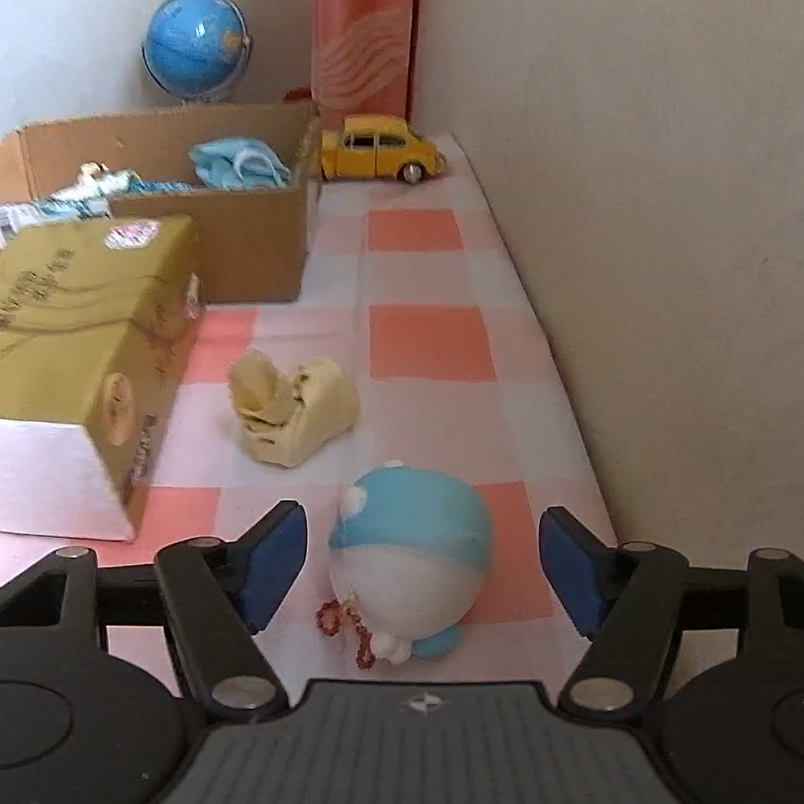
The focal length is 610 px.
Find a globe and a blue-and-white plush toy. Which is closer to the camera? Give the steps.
Globe: pixel (199, 41), depth ≈ 90.1 cm
Blue-and-white plush toy: pixel (411, 536), depth ≈ 12.5 cm
Comparison: 12.5 < 90.1
Closer to the camera: blue-and-white plush toy
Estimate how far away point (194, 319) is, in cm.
26.1
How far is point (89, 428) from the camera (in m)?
0.15
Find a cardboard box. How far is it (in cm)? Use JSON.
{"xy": [253, 236], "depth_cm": 27.0}
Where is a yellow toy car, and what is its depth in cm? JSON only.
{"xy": [371, 147], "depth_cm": 41.2}
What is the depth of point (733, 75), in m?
0.14
